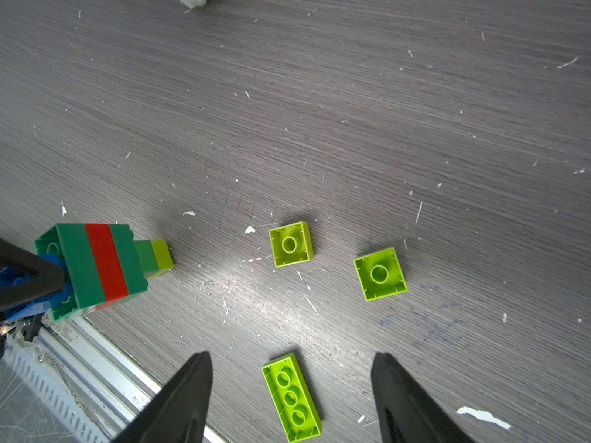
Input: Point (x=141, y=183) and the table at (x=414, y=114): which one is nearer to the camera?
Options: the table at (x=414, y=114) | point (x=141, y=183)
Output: the table at (x=414, y=114)
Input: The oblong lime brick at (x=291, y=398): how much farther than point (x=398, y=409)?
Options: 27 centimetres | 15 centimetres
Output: 15 centimetres
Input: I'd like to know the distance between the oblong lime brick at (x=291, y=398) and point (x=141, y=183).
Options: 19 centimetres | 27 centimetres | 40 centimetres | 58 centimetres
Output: 27 centimetres
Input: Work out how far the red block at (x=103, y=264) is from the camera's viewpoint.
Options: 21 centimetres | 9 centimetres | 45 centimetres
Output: 21 centimetres
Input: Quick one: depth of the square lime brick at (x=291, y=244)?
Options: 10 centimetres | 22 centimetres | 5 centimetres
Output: 22 centimetres
